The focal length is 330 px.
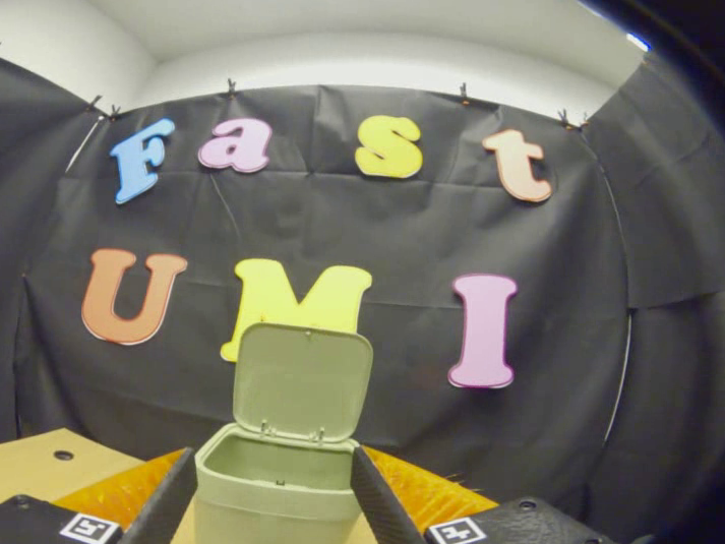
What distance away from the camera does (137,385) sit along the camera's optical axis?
0.625m

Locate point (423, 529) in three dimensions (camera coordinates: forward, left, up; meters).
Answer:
(0.070, -0.027, -0.087)

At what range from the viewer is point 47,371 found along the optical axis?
0.576 meters

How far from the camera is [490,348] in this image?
699 millimetres

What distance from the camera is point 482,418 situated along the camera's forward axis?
66.7cm

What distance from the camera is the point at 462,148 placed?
2.883 ft

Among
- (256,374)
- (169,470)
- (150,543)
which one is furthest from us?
(256,374)

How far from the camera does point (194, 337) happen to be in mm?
704

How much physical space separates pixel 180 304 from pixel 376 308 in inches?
19.46

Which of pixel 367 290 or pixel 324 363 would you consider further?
pixel 367 290

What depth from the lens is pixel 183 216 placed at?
81.1cm

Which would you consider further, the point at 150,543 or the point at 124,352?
the point at 124,352

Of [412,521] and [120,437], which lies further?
[120,437]

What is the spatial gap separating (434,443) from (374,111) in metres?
1.067

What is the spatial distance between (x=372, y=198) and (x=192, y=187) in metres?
0.523

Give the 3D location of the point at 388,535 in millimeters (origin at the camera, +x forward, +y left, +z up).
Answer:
(76, -18, -99)

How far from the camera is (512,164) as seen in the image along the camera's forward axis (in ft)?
2.732

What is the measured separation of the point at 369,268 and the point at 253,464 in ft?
1.835

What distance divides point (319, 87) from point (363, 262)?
2.418 ft

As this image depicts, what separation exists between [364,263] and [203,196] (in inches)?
19.97

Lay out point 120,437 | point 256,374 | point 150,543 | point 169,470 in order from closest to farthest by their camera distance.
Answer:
point 150,543, point 169,470, point 256,374, point 120,437

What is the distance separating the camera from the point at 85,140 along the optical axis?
818mm

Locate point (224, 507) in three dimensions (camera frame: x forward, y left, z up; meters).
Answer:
(0.220, 0.122, -0.267)
